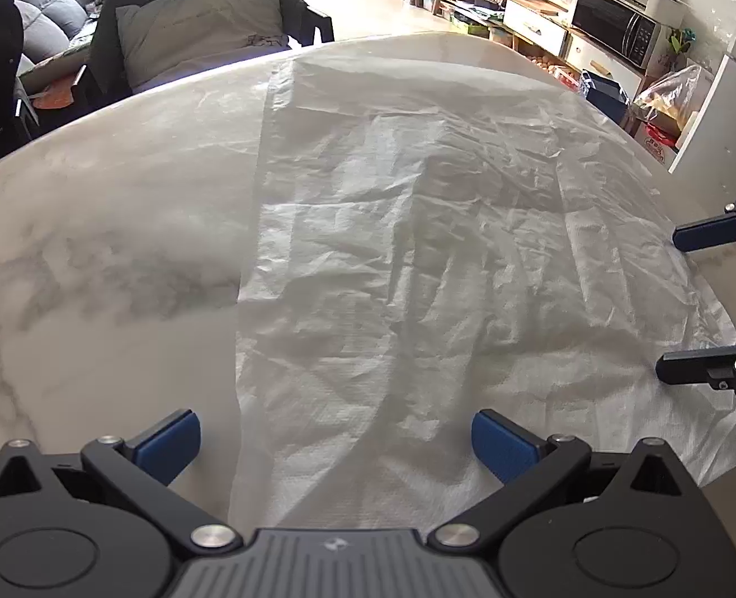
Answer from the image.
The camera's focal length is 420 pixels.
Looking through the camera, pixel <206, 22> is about 30 inches away.
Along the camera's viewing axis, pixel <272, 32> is 33 inches out.
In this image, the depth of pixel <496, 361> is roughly 7 inches.
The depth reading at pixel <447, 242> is 9 inches.
